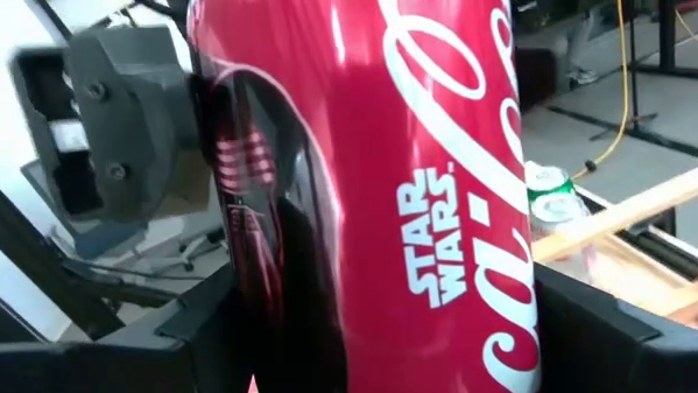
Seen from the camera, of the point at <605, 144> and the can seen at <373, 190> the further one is the point at <605, 144>.
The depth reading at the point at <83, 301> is 53 cm.
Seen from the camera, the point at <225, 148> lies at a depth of 8 cm.
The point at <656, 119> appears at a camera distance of 215 cm.
